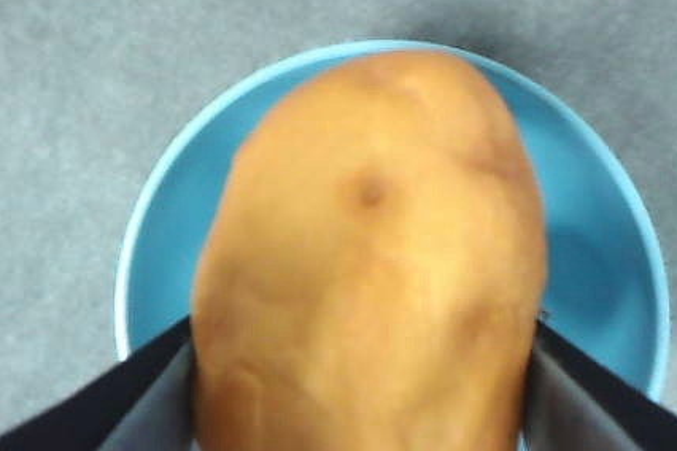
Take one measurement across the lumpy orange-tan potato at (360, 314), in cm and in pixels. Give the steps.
True size ≈ 5.1 cm
Edge pixels: (193, 314), (536, 314)
Size in the image = 536 - 193 = 343 px
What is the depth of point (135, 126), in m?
0.22
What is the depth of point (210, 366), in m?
0.10
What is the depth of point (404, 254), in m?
0.09
